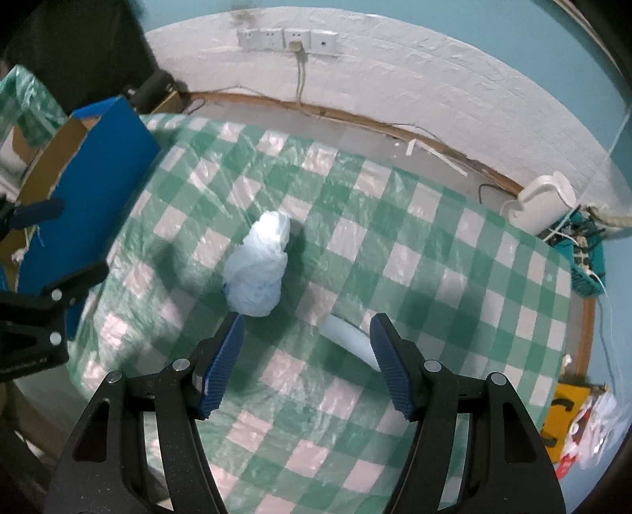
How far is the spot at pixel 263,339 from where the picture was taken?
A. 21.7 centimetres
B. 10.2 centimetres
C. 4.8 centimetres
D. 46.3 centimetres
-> A.
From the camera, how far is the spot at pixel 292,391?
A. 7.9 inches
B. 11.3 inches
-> A.
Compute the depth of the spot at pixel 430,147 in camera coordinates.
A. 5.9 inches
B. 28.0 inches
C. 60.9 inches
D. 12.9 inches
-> B.
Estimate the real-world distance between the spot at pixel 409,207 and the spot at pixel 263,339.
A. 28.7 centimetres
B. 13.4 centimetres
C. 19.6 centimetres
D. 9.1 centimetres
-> C.
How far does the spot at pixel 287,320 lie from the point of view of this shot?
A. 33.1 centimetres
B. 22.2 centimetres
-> B.
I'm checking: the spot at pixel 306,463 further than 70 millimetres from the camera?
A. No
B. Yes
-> B.
